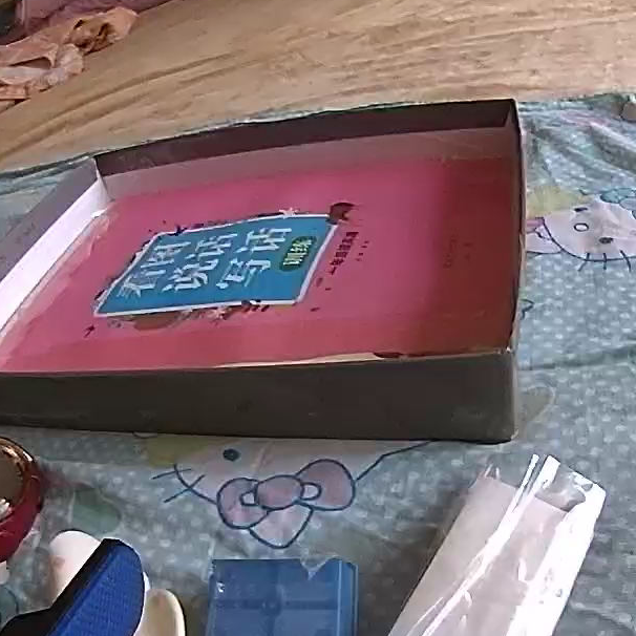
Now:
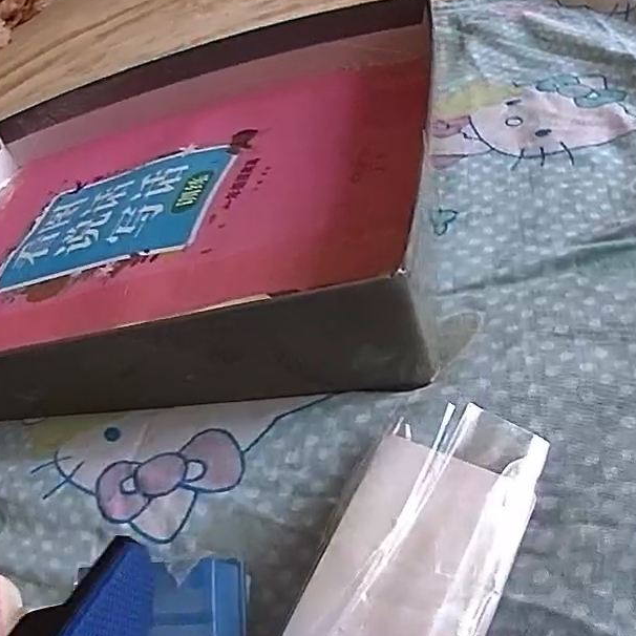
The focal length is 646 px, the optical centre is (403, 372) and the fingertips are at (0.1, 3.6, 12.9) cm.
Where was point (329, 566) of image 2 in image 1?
[435, 571]
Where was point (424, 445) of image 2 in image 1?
[511, 485]
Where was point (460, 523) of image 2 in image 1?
[538, 545]
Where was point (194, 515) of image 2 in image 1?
[309, 528]
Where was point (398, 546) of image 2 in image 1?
[493, 558]
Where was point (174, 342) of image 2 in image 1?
[290, 386]
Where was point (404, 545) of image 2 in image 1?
[497, 557]
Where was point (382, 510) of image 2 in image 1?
[479, 532]
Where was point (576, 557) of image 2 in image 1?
[623, 579]
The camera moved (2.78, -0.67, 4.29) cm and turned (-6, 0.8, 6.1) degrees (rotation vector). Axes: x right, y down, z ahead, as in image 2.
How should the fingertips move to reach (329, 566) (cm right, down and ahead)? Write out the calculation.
Match in image 1: (435, 571)
Lens distortion: small
Without the rotation = (435, 571) rotated by (6, -0.8, -6.1) degrees = (442, 495)
Disparity in x = 442 - 329 = 113 px
Pixels from centre = 442 - 403 = 39 px
Depth = (focal length * move right - pixels from centre * move ahead) / disparity = (646 * 2.78 - 39 * 4.29) / 113 = (1795.88 - 167.31) / 113 = 1628.57 / 113 = 14.4 cm
Right of the camera ≈ -1.7 cm
Down from the camera ≈ 4.5 cm
From the fingertips = (right, down, depth) - fingertips = (-1.7, 4.5, 14.4) - (0.1, 3.6, 12.9) = (-1.8, 0.9, 1.5) cm
Between the fingers? maybe
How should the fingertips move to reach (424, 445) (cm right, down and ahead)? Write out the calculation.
Match in image 1: (511, 485)
Lens distortion: small
Without the rotation = (511, 485) rotated by (6, -0.8, -6.1) degrees = (508, 405)
Disparity in x = 508 - 424 = 84 px
Pixels from centre = 508 - 403 = 105 px
Depth = (focal length * move right - pixels from centre * move ahead) / disparity = (646 * 2.78 - 105 * 4.29) / 84 = (1795.88 - 450.45) / 84 = 1345.43 / 84 = 16.0 cm
Right of the camera = (x - centre x) * depth / focal length = (424 - 403) * 16.0 / 646 = 0.5 cm
Down from the camera = (y - centre y) * depth / focal length = (445 - 372) * 16.0 / 646 = 1.8 cm
From the fingertips = (right, down, depth) - fingertips = (0.5, 1.8, 16.0) - (0.1, 3.6, 12.9) = (0.4, -1.8, 3.1) cm
Between the fingers? no
